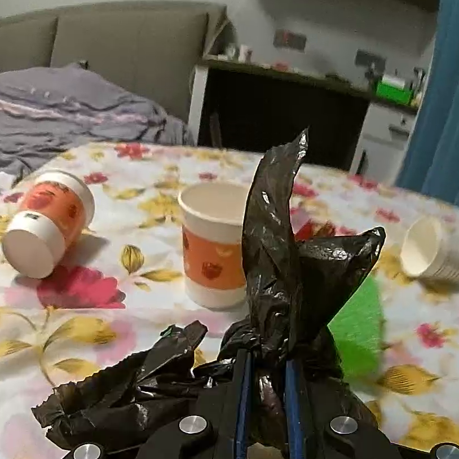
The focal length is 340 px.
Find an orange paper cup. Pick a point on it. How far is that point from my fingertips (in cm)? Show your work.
Where the fingertips would meet: pixel (268, 366), depth ≈ 13.1 cm
Orange paper cup: pixel (208, 284), depth ≈ 24.4 cm
Ahead = object depth - fingertip depth = 24.4 - 13.1 = 11.3 cm
Right of the fingertips ≈ -4.3 cm
Down from the fingertips ≈ -2.9 cm
Total distance = √(ahead² + right² + down²) = √(11.3² + (-4.3)² + (-2.9)²) = 12.4 cm
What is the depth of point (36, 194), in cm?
23.4
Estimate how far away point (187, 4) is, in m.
1.305
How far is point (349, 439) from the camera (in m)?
0.070
